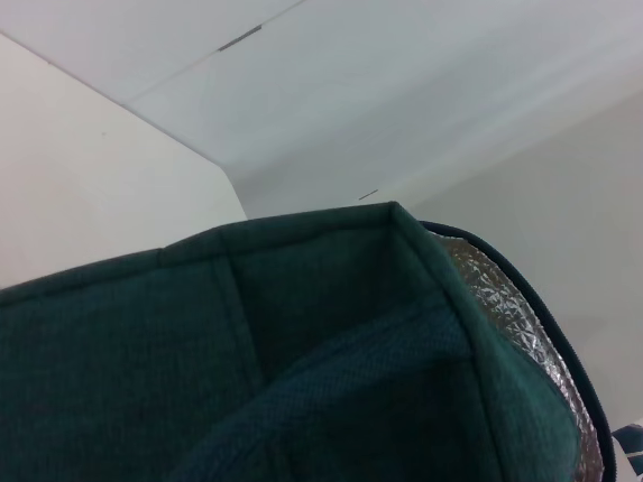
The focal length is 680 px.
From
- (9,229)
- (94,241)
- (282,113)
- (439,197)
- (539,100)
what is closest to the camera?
(9,229)

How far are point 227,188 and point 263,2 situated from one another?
12.51 inches

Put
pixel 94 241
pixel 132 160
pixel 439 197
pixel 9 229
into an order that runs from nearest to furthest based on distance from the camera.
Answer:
pixel 9 229 < pixel 94 241 < pixel 132 160 < pixel 439 197

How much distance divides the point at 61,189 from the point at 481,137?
0.891 m

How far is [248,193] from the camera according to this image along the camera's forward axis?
0.972 metres

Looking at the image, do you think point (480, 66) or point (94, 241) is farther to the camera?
point (480, 66)

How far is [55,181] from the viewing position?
1.457ft

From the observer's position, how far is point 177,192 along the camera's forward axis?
656mm

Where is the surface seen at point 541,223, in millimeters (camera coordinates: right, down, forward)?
(442, -35, 1375)

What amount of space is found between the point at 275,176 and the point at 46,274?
22.87 inches

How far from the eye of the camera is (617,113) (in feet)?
4.377

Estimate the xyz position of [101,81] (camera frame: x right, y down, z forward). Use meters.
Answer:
(-0.178, -0.130, 0.558)

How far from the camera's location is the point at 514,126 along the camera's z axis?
121.2 centimetres

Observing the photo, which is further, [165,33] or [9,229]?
[165,33]

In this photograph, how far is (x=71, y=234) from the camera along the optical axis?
0.433 metres

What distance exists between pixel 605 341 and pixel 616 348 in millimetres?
23

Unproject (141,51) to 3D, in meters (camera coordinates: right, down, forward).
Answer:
(-0.142, -0.151, 0.544)

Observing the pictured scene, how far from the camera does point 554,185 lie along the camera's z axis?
136.9 centimetres

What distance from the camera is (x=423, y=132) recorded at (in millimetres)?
1041

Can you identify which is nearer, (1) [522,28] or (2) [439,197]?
(1) [522,28]

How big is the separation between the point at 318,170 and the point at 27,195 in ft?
2.057

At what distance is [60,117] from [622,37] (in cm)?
83.2

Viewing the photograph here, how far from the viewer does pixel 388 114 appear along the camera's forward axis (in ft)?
2.980
